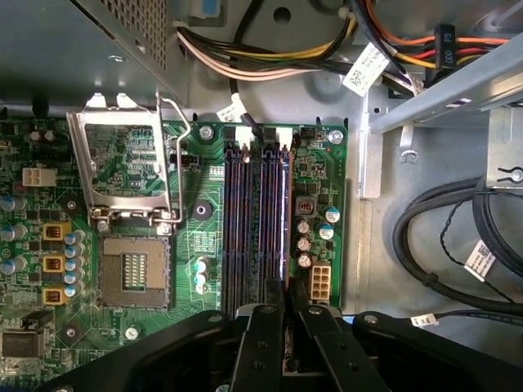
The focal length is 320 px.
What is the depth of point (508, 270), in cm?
19.1
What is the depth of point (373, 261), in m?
0.20
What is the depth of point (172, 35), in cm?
15.5
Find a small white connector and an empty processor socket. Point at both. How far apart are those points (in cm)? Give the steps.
Small white connector: at (318, 283), depth ≈ 17.3 cm
Empty processor socket: at (132, 269), depth ≈ 18.3 cm
Difference across the image ≈ 10.4 cm
Depth difference = 18.3 − 17.3 = 1.0 cm
Distance = √(difference across the image² + depth difference²) = √(10.4² + 1.0²) = 10.4 cm
